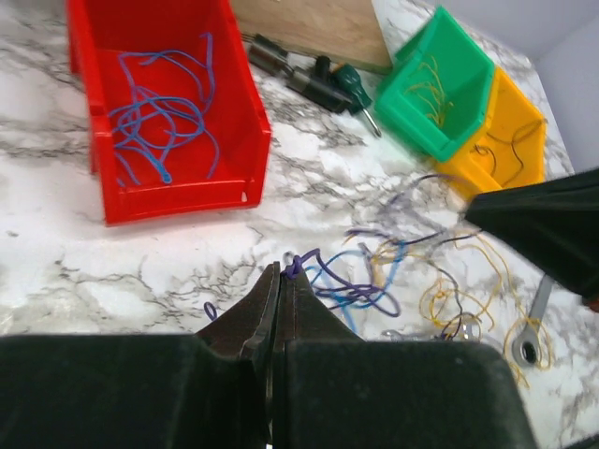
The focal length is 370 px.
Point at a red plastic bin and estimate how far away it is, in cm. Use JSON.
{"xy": [107, 28], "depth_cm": 29.3}
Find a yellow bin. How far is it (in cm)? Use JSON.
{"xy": [502, 156], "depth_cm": 56.4}
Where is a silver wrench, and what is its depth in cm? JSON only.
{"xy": [525, 346], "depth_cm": 47.0}
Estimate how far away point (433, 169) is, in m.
0.499
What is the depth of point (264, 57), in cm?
38.3
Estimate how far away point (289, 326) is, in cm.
8.2
